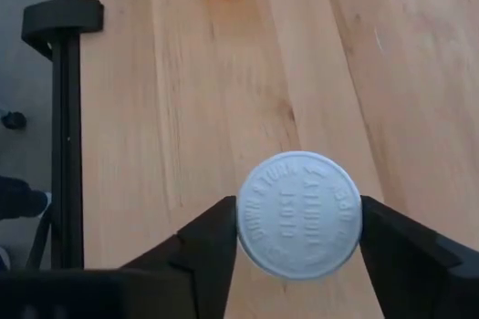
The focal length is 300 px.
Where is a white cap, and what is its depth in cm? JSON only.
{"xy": [297, 203], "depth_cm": 9.8}
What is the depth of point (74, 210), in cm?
19.4
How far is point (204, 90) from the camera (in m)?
0.21
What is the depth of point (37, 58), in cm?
116.5
